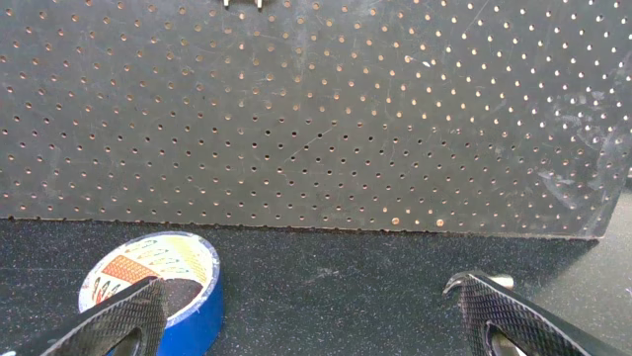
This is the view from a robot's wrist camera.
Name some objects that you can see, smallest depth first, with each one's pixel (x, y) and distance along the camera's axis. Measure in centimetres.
1. blue tape roll: [193, 329], 20.9 cm
2. small metal hook: [507, 281], 30.2 cm
3. black perforated board: [489, 117], 32.5 cm

